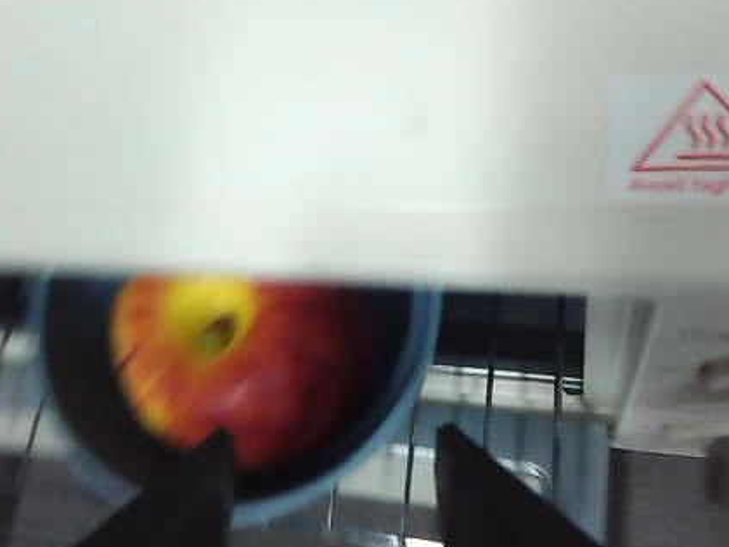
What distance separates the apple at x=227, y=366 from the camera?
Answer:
around 21.2 cm
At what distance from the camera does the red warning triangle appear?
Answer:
around 11.5 cm
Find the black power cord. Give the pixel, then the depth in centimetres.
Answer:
can't see any black power cord
